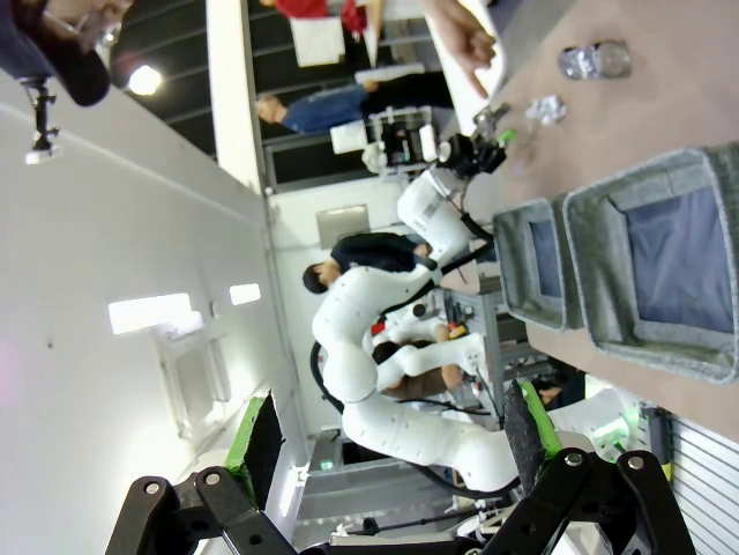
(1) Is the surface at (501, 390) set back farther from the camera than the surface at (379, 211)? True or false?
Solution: False.
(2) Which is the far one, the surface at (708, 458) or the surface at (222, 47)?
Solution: The surface at (222, 47).
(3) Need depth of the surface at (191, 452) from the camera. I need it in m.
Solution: 2.61 metres.
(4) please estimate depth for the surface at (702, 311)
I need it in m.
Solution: 0.38 metres.
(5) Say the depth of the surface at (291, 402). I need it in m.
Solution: 5.57 metres.
